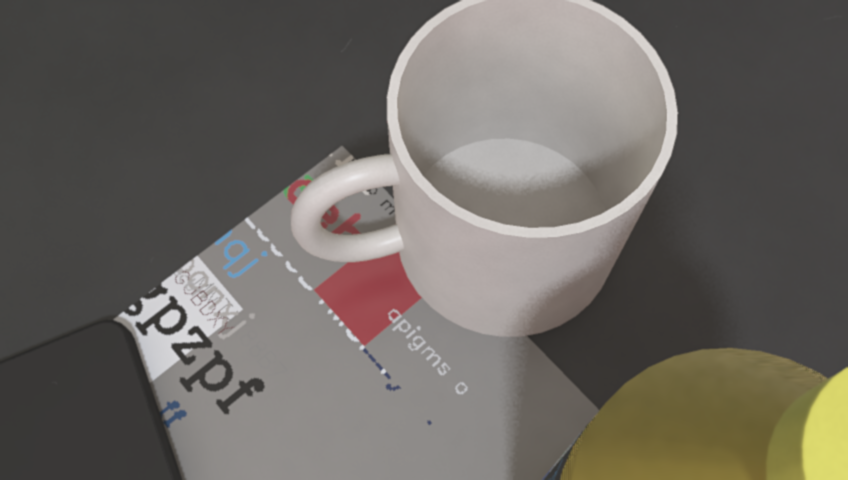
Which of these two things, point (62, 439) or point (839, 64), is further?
point (839, 64)

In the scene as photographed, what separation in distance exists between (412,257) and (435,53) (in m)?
0.07

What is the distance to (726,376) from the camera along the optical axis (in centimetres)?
16.1

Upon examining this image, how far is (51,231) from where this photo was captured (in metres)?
0.36

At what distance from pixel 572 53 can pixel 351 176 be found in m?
0.09

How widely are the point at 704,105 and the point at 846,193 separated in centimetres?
6.7

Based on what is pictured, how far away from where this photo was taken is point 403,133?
0.30m

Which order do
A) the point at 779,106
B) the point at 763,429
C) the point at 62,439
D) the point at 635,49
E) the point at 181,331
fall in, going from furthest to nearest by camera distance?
the point at 779,106 → the point at 181,331 → the point at 62,439 → the point at 635,49 → the point at 763,429

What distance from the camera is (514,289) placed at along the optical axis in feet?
0.95

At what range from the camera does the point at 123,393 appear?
324 millimetres

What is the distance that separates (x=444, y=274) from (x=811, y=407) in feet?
0.64

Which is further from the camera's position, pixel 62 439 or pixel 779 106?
pixel 779 106

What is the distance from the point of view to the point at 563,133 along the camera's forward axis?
1.155ft

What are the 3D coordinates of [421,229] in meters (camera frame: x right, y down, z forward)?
(-0.001, -0.003, 0.285)

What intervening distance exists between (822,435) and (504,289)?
0.18 metres

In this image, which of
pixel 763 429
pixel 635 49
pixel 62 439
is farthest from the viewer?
pixel 62 439

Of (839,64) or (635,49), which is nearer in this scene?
(635,49)

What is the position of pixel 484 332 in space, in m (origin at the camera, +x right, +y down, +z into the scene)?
(0.023, 0.035, 0.339)

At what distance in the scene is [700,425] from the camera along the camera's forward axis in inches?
5.88

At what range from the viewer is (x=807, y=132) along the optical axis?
0.38 metres

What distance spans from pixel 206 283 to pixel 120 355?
0.04 metres

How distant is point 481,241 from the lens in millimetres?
261

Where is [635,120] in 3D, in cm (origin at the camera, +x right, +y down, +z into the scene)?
(7.1, -4.0, 30.0)
